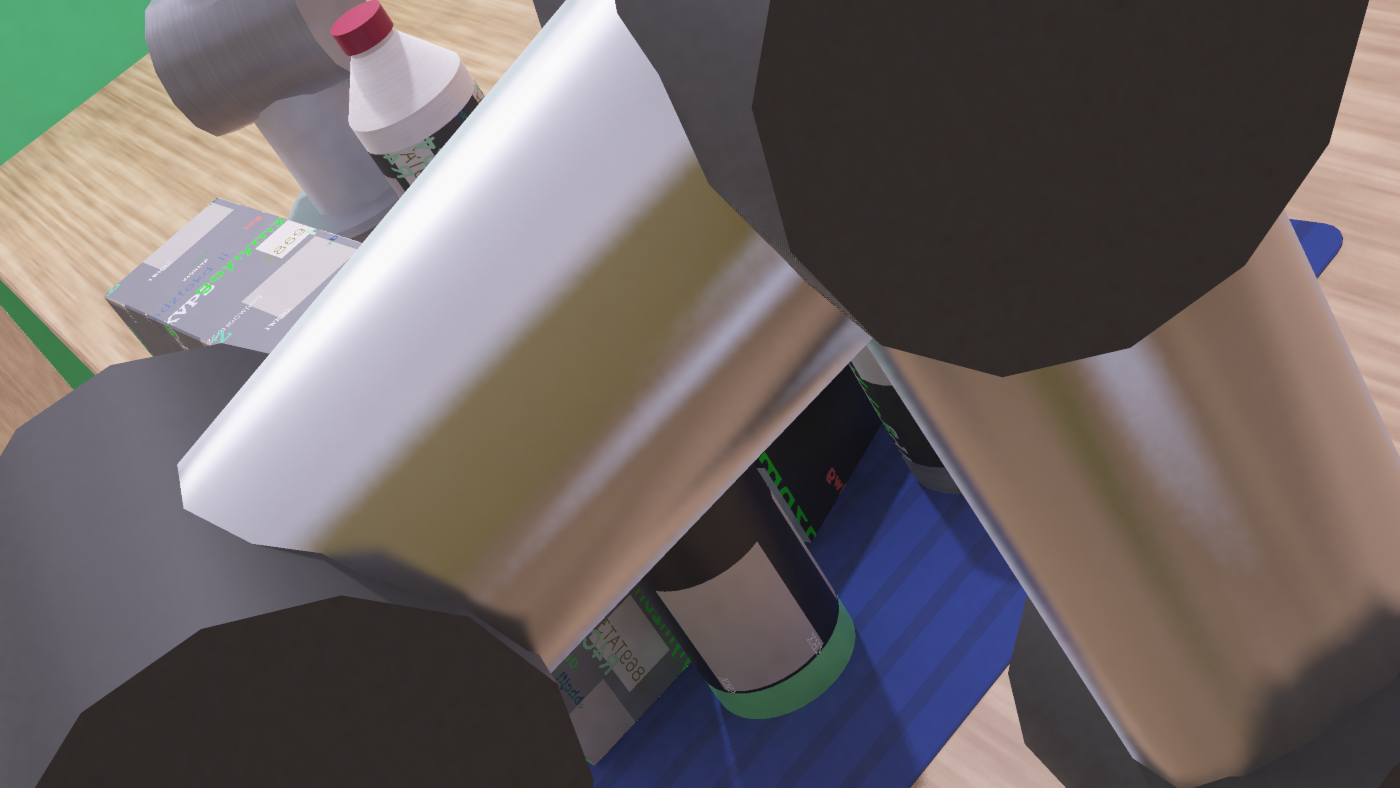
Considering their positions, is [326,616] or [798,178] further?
[326,616]

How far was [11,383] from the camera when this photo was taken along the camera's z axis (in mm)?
3374

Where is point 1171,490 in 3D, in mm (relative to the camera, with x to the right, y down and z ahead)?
(84, 17, 368)

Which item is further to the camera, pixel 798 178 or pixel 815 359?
pixel 815 359

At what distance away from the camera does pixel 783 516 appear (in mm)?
743

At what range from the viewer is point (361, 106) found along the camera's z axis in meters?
1.071

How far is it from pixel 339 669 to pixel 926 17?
0.146 m

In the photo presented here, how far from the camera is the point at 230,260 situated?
2.557ft

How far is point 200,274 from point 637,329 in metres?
0.486

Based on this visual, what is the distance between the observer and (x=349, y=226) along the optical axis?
117.9cm

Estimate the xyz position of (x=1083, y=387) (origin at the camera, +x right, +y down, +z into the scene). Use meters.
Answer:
(0.066, -0.001, 0.354)

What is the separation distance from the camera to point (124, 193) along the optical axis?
1.495 metres

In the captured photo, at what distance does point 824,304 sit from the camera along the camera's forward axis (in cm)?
33.7

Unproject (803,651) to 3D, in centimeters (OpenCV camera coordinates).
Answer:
(3.8, 9.4, 74.8)

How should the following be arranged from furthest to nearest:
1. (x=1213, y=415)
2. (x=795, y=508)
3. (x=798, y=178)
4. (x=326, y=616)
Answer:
(x=795, y=508)
(x=1213, y=415)
(x=326, y=616)
(x=798, y=178)

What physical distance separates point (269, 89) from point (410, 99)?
118 mm

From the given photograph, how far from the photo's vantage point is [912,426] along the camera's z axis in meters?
0.789

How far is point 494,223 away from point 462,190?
10mm

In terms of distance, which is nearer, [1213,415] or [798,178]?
[798,178]

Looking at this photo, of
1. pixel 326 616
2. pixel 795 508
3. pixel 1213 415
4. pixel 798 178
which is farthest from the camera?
pixel 795 508

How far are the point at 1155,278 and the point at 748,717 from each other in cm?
46.8

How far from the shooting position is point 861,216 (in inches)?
11.75

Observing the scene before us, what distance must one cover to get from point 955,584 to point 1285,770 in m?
0.359
